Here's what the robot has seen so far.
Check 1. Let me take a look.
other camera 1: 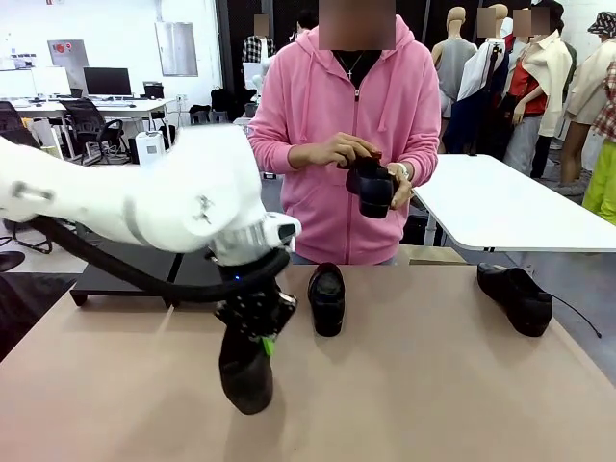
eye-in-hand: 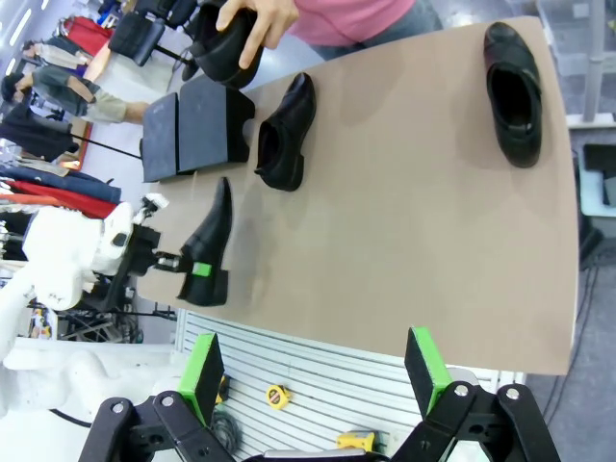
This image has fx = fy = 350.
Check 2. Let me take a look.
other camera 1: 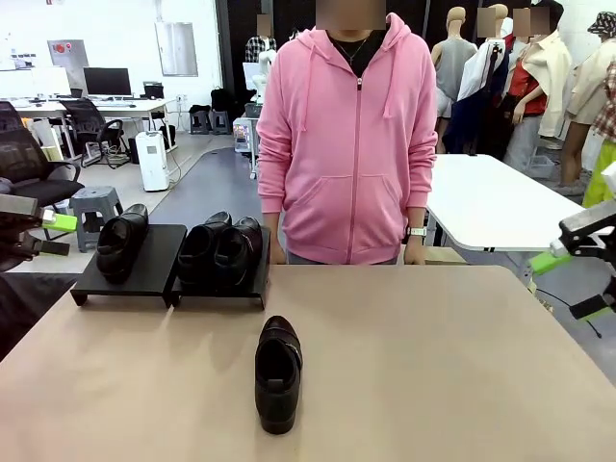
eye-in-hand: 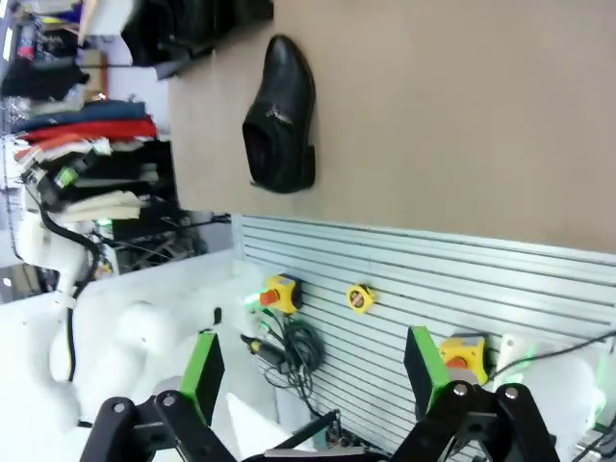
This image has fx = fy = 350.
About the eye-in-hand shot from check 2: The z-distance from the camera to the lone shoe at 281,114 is 51.2 centimeters.
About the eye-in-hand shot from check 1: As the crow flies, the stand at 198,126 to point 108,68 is 304.9 centimeters.
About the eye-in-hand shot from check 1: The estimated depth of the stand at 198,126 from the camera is 84.6 centimeters.
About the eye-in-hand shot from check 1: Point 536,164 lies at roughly 44.0 centimeters from the camera.
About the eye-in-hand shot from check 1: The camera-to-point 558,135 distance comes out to 41.9 centimeters.
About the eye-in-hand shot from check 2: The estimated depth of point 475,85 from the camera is 35.5 centimeters.
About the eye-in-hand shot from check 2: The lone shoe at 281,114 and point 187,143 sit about 49.1 centimeters from each other.
